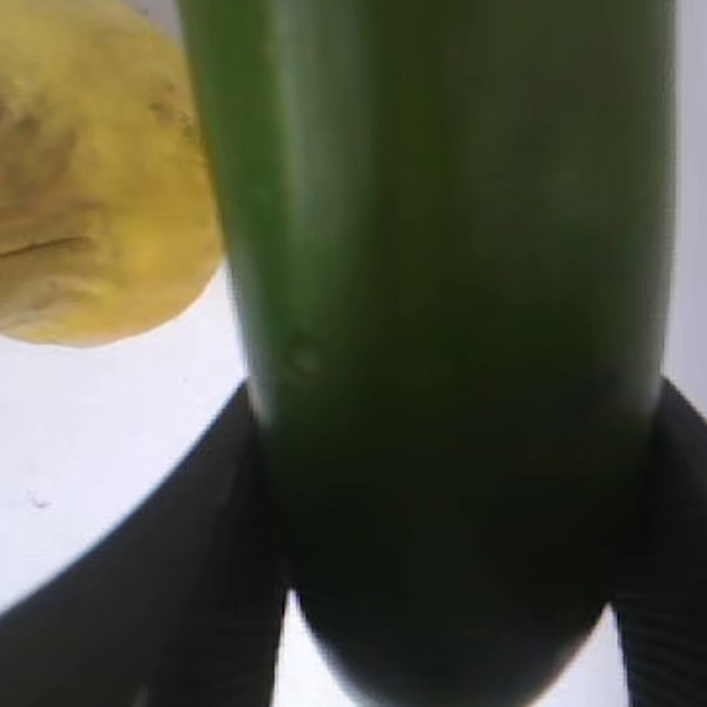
How should the TCP move, along its own three axes, to reach the cucumber near [423, 189] in cm? -> left by 0.3, up by 4.4, back by 2.7
Work out whether, in its camera frame, the gripper shifts up or down to point straight at the pear near [34, 172]. -> up
Should the end effector go left or right so it's aligned with the pear near [34, 172]? -> left
How far ahead, along the approach direction, is the pear near [34, 172] from the gripper fingers in cm? -> 4.6
